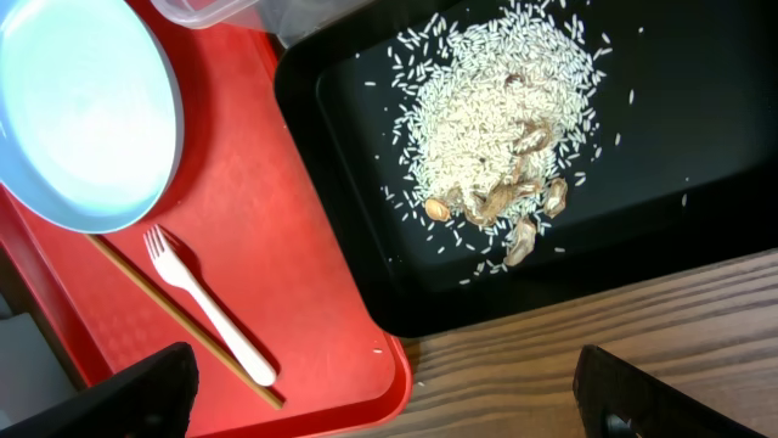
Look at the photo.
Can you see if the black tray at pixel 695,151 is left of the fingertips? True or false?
false
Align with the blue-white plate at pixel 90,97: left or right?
left
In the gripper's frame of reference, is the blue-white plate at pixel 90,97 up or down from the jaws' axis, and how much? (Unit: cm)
up: 3.2 centimetres
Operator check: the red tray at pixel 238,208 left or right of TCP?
left
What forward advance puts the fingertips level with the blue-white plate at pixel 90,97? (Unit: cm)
22.7 centimetres
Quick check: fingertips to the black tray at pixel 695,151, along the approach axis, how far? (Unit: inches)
5.7 inches
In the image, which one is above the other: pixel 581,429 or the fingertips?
the fingertips
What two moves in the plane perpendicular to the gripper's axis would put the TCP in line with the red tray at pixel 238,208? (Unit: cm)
left: 11.0 centimetres and down: 4.3 centimetres
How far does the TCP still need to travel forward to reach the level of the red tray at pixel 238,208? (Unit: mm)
195 millimetres
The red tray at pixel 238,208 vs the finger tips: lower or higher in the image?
higher
